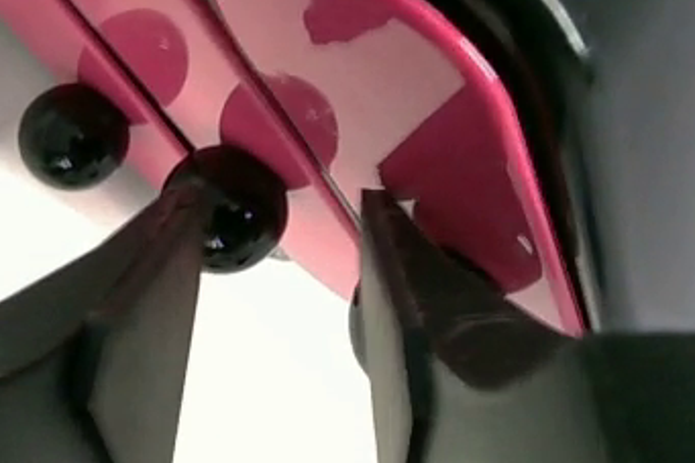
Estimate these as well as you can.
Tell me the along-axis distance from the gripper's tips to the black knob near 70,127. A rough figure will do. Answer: about 2 inches
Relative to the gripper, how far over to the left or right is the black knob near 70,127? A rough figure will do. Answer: 2 inches left
